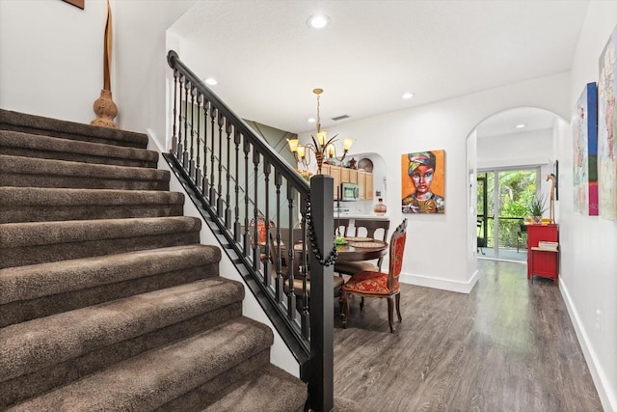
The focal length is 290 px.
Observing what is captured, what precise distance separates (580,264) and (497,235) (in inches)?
172

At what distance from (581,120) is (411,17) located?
164 cm

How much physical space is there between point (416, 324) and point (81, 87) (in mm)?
4446

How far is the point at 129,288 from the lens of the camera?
1.50 metres

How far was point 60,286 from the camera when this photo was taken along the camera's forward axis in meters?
1.25

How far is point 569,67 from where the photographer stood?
330cm

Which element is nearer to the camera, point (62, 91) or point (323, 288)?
point (323, 288)

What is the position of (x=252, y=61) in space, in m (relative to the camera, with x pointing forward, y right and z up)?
(3.28, -0.64, 1.63)

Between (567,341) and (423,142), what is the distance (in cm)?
298

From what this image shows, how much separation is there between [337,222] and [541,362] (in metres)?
2.61

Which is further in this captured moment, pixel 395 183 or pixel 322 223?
pixel 395 183

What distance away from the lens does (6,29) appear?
2.77 meters

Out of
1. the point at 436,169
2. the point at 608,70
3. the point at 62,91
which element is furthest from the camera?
the point at 436,169

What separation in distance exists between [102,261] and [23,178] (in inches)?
34.2

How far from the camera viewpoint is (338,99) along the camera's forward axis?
438 centimetres

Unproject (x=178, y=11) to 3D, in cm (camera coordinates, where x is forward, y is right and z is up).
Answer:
(259, -115, 173)

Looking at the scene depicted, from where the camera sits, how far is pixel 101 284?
1.38m

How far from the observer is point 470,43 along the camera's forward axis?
286cm

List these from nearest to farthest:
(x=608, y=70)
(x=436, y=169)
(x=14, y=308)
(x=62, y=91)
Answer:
(x=14, y=308)
(x=608, y=70)
(x=62, y=91)
(x=436, y=169)

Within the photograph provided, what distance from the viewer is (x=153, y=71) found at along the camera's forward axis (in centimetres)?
292

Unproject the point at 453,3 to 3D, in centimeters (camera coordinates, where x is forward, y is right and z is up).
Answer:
(231, 115, 161)

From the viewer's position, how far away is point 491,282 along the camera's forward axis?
4.73m
